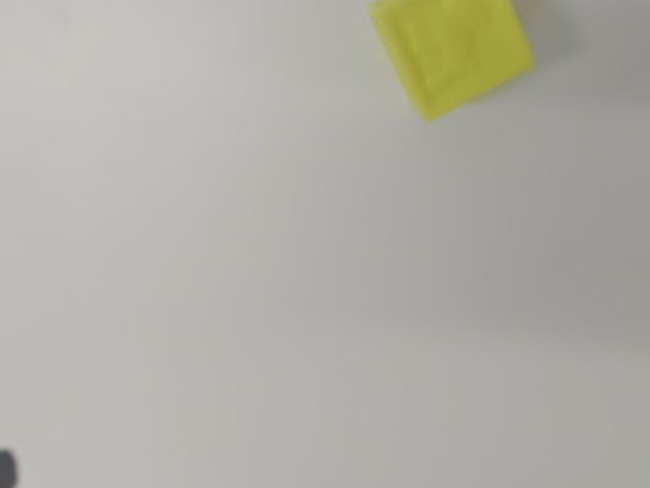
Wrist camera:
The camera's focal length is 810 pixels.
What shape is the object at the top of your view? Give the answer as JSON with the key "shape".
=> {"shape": "cube"}
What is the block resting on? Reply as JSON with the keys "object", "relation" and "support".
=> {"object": "block", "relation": "on", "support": "plain pale grey surface"}
Let me know the depth of the spot at pixel <276, 443>.
=> It's roughly 46.6 centimeters from the lens.
camera to the yellow cube at <453, 34> distance pls
=> Somewhere near 35.3 centimeters.
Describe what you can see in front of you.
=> I see a smooth, pale grey surface that is mostly empty, with soft shading towards the right. A yellow block sits near the top, partly cut off by the edge of the view. A small piece of something dark grey just shows at the lower left edge.
